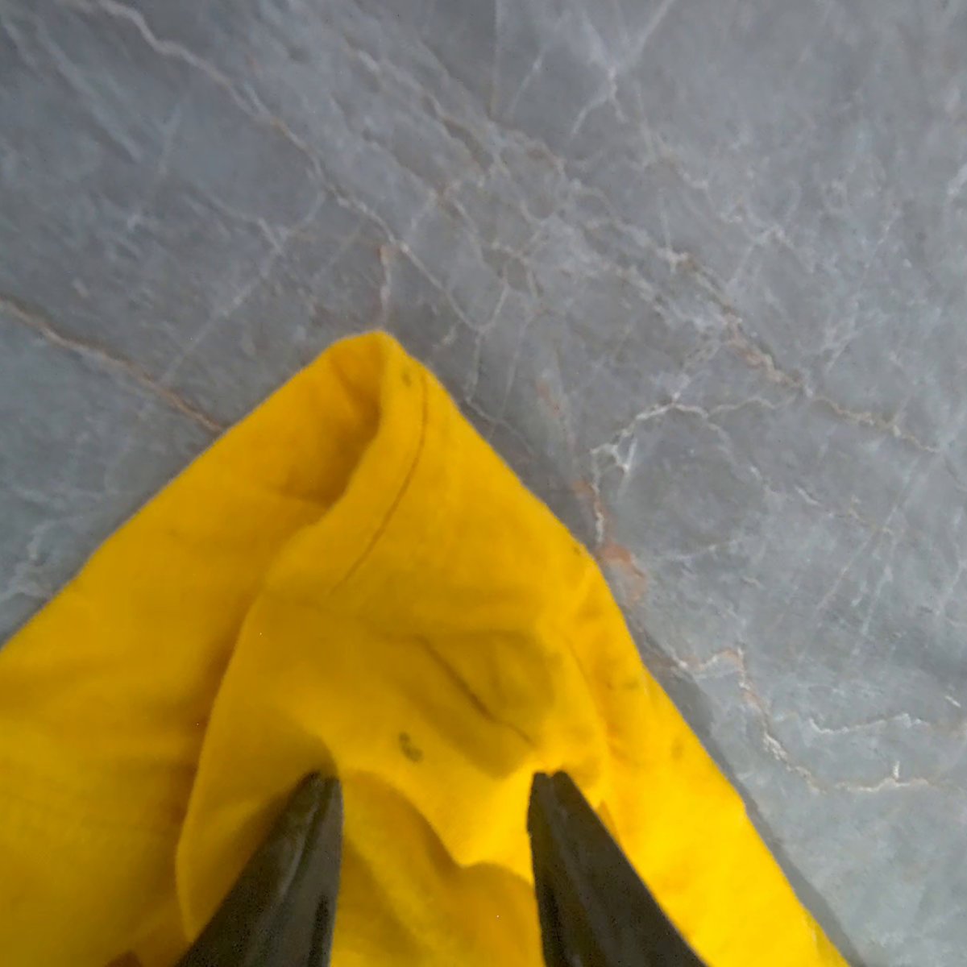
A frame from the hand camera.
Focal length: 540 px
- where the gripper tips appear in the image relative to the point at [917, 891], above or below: above
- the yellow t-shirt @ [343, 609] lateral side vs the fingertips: left
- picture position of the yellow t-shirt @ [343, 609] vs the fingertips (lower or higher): higher
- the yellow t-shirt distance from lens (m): 0.082
